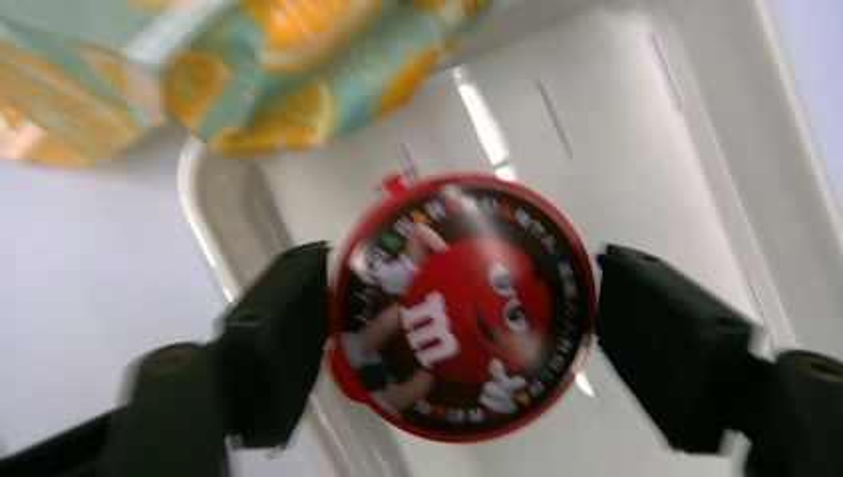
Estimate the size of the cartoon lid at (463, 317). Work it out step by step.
True size ≈ 6.3 cm
Opposite edges: (463, 175), (463, 440)
Apparent size = 440 - 175 = 265 px
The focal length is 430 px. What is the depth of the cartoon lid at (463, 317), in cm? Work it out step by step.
Distance = focal length · true size / apparent size = 430 · 6.3 / 265 = 10.2 cm
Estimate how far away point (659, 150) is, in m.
0.19
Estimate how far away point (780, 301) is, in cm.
19.1
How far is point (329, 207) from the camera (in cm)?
17.2
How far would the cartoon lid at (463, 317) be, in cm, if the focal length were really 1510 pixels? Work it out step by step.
Distance = focal length · true size / apparent size = 1510 · 6.3 / 265 = 35.9 cm
